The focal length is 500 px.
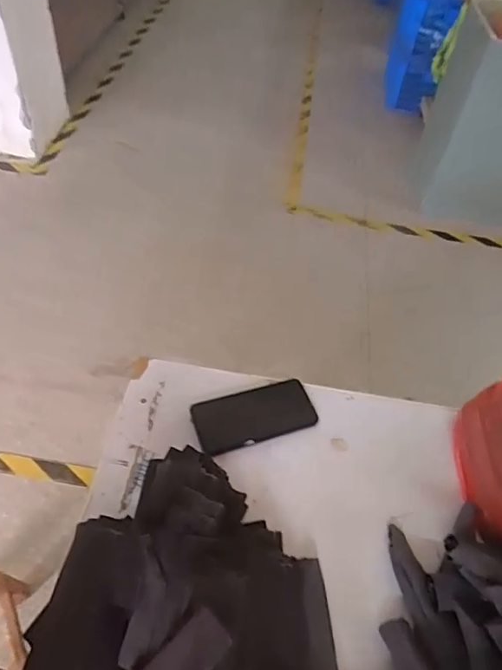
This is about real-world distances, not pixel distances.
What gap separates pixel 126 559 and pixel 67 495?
990 millimetres

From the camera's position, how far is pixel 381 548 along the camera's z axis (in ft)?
1.992

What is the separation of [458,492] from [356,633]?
210 mm

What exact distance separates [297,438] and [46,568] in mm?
914

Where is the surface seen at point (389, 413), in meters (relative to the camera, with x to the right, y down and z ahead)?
(0.196, 0.110, 0.714)

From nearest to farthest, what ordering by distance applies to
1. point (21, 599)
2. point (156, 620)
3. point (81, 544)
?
1. point (156, 620)
2. point (81, 544)
3. point (21, 599)

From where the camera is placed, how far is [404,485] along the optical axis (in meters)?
0.654

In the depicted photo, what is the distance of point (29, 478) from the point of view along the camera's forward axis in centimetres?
141.8

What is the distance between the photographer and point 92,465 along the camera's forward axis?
1.448 metres

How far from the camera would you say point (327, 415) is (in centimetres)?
70.5

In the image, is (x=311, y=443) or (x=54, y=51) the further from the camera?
(x=54, y=51)

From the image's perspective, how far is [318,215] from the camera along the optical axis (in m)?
2.445

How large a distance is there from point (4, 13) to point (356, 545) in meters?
2.223

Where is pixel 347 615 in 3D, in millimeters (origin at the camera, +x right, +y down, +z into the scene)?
(104, 304, 555)

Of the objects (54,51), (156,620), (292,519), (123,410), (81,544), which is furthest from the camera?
(54,51)

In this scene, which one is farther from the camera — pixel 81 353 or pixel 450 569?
pixel 81 353

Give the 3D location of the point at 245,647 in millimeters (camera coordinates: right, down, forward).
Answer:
(-5, 302, 497)

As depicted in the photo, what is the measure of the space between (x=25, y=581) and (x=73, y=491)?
0.243 meters

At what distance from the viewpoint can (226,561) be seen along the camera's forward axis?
1.731ft

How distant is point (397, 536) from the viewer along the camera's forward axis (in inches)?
23.78

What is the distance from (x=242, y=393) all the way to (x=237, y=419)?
1.74 inches

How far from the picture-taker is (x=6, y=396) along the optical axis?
5.051 ft

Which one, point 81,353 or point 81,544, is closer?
point 81,544
